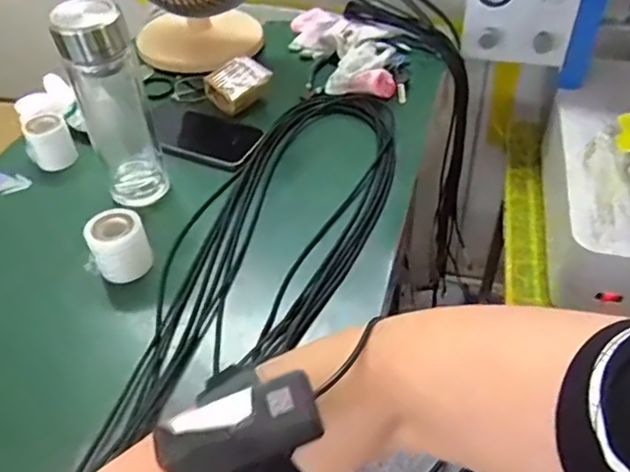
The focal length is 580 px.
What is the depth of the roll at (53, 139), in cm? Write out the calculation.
Edge pixels: (37, 114), (61, 171)
Actual size ≈ 7.3 cm
Apparent size = √((61 - 37)² + (171 - 114)²) = 62 px
Distance = focal length × actual size / apparent size = 580 × 7.3 / 62 = 68.3 cm
